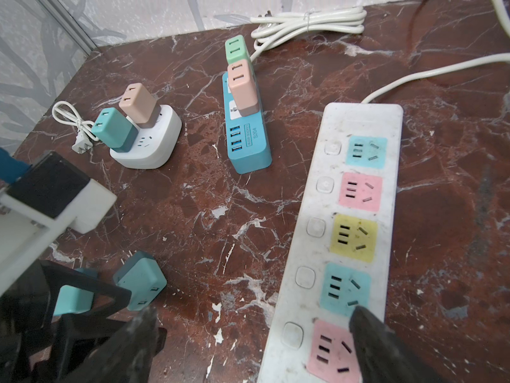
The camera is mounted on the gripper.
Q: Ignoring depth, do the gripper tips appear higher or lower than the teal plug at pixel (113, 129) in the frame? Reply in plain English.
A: The gripper tips are lower in the frame.
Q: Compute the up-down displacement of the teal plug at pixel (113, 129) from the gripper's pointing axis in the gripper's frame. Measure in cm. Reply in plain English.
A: According to the wrist camera, the teal plug at pixel (113, 129) sits relative to the claw's center line at 2.6 cm up.
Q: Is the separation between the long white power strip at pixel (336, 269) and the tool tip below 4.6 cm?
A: no
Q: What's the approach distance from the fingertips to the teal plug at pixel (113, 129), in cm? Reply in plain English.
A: Projected onto the approach axis, the distance from the fingertips to the teal plug at pixel (113, 129) comes to 24.1 cm.
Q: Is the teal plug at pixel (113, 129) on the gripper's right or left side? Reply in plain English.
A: In this image, the teal plug at pixel (113, 129) sits on the gripper's left.
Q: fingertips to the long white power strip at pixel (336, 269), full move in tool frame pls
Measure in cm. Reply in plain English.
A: The fingertips will meet the long white power strip at pixel (336, 269) after a gripper-frame move of 7.4 cm right, 4.7 cm down and 7.2 cm forward.
